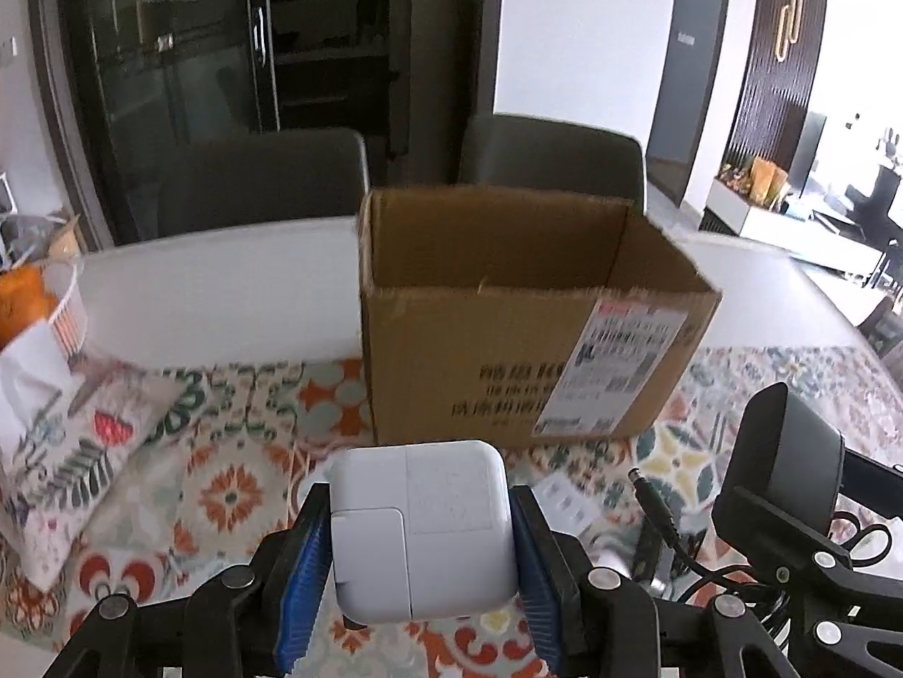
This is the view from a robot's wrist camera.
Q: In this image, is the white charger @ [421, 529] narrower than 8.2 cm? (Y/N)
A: Y
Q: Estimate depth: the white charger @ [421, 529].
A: 9.6 cm
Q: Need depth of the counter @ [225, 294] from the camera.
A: 48.3 cm
